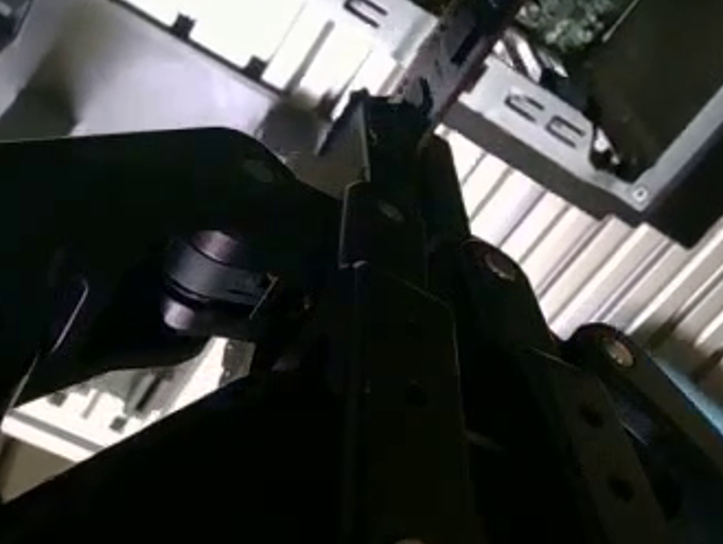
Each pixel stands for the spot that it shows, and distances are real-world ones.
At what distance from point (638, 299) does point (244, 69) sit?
252 millimetres

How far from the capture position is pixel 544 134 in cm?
24.9

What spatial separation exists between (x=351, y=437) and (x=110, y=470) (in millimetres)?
20

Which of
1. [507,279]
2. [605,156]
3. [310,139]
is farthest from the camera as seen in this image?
[310,139]

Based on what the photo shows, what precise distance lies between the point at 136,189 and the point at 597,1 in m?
0.34

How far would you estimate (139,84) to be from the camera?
41.3 cm

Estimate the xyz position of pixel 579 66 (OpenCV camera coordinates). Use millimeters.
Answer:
(100, -94, 389)

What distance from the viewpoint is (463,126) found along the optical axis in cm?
28.3

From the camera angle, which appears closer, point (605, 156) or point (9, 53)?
point (605, 156)

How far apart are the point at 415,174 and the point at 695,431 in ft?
0.19

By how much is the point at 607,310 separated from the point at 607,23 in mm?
173

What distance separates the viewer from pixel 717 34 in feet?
0.91

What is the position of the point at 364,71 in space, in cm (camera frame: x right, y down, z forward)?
(0.2, -9.7, 41.4)

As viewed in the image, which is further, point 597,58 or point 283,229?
point 597,58

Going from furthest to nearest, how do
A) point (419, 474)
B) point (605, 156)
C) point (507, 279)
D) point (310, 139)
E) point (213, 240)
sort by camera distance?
point (310, 139), point (605, 156), point (507, 279), point (213, 240), point (419, 474)

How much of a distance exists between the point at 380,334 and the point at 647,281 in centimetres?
42.4

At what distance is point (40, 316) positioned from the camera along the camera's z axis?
74mm

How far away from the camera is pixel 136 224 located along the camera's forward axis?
0.298ft

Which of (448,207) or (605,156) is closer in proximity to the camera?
(448,207)

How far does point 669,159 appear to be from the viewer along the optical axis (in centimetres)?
26.1

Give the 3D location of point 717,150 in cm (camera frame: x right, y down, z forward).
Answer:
(10.7, -3.7, 25.6)

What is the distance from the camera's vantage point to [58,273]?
0.269ft

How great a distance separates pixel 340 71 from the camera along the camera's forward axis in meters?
0.41
